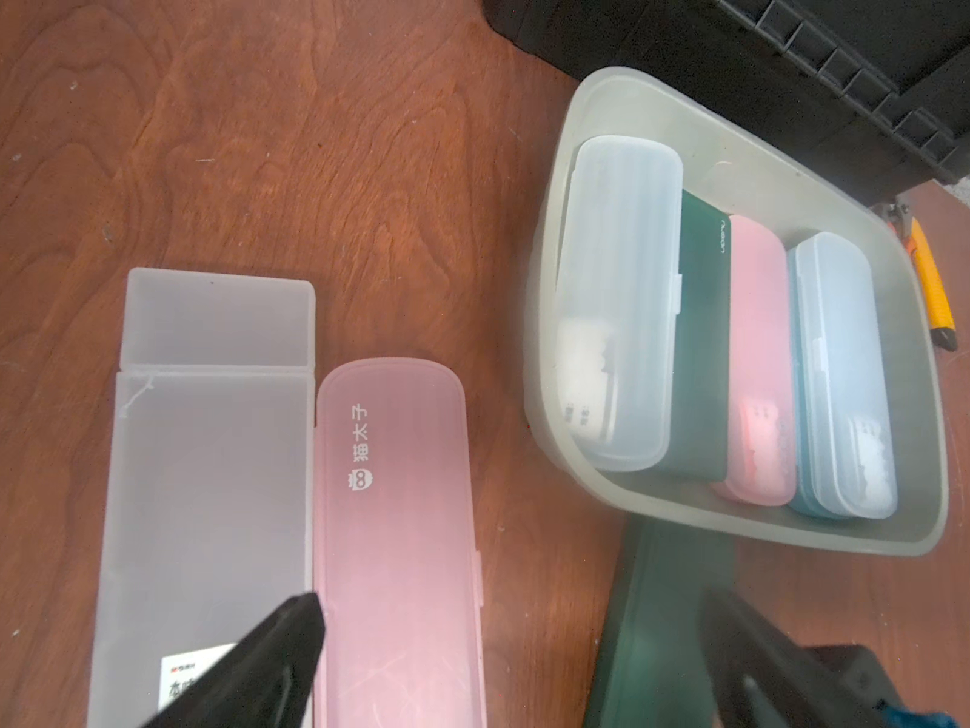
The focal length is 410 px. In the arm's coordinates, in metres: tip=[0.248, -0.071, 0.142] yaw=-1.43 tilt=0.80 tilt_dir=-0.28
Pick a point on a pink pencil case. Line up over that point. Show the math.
Pink pencil case: at (396, 557)
Spot straight below the gripper: (422, 543)
Error right in the image ~ -0.013 m
Error up in the image ~ -0.004 m
Image right, in the arm's axes = (cos(yaw), sin(yaw)) = (cos(-1.43), sin(-1.43)) = (0.140, -0.990)
Image up, in the arm's axes = (-sin(yaw), cos(yaw)) = (0.990, 0.140)
Move = error right * image right + error up * image up = -0.013 * (0.140, -0.990) + (-0.004) * (0.990, 0.140) = (-0.006, 0.012) m
Goal = tip + move = (0.248, -0.071) + (-0.006, 0.012) = (0.242, -0.059) m
Distance to move = sqrt((-0.006)**2 + 0.012**2) = 0.013 m
Lined up already (within 0.02 m)? 0.013 < 0.02, so yes
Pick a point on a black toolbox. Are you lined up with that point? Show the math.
Black toolbox: at (884, 89)
Spot straight below the gripper: (422, 543)
Error right in the image ~ 0.285 m
Error up in the image ~ 0.273 m
Image right, in the arm's axes = (cos(yaw), sin(yaw)) = (cos(-1.43), sin(-1.43)) = (0.140, -0.990)
Image up, in the arm's axes = (-sin(yaw), cos(yaw)) = (0.990, 0.140)
Move = error right * image right + error up * image up = 0.285 * (0.140, -0.990) + 0.273 * (0.990, 0.140) = (0.310, -0.244) m
Goal = tip + move = (0.248, -0.071) + (0.310, -0.244) = (0.558, -0.315) m
Distance to move = sqrt(0.310**2 + (-0.244)**2) = 0.395 m
Lined up (within 0.02 m)? 0.395 >= 0.02, so no
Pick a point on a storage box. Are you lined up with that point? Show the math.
Storage box: at (739, 173)
Spot straight below the gripper: (422, 543)
Error right in the image ~ 0.228 m
Error up in the image ~ 0.246 m
Image right, in the arm's axes = (cos(yaw), sin(yaw)) = (cos(-1.43), sin(-1.43)) = (0.140, -0.990)
Image up, in the arm's axes = (-sin(yaw), cos(yaw)) = (0.990, 0.140)
Move = error right * image right + error up * image up = 0.228 * (0.140, -0.990) + 0.246 * (0.990, 0.140) = (0.275, -0.191) m
Goal = tip + move = (0.248, -0.071) + (0.275, -0.191) = (0.523, -0.262) m
Distance to move = sqrt(0.275**2 + (-0.191)**2) = 0.335 m
Lined up (within 0.02 m)? 0.335 >= 0.02, so no
